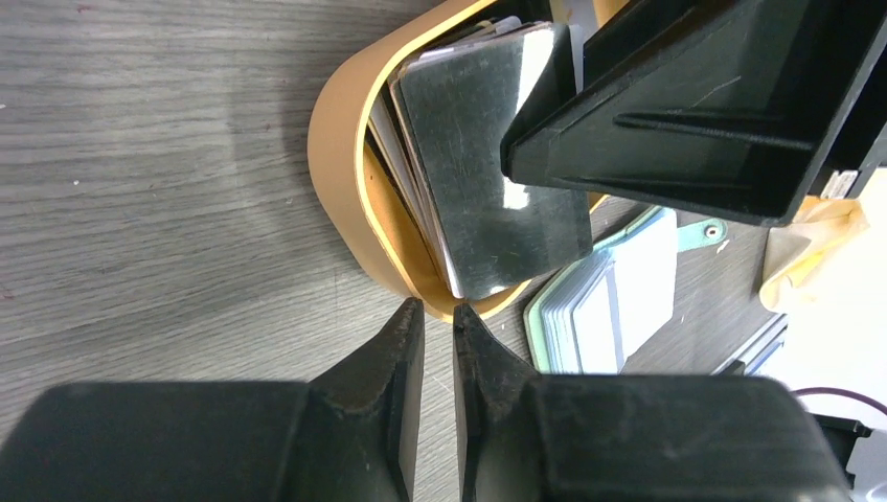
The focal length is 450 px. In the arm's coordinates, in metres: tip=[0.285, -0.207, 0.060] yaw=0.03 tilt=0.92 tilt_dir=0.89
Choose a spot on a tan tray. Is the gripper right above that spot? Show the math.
Tan tray: pixel (361, 204)
Going straight down, the gripper lands at: (364, 279)
Error right in the picture ≈ -0.025 m
Error up in the picture ≈ 0.037 m
Picture right, in the arm's axes = (cos(yaw), sin(yaw)) = (cos(0.03), sin(0.03)) = (1.000, 0.030)
Picture up, in the arm's axes = (-sin(yaw), cos(yaw)) = (-0.030, 1.000)
Move = error right * picture right + error up * picture up = -0.025 * (1.000, 0.030) + 0.037 * (-0.030, 1.000) = (-0.026, 0.036) m
Target = tip + move = (0.285, -0.207) + (-0.026, 0.036) = (0.259, -0.171) m
Length of the move = sqrt((-0.026)^2 + 0.036^2) = 0.044 m
Lined up (within 0.02 m)? 0.044 >= 0.02, so no
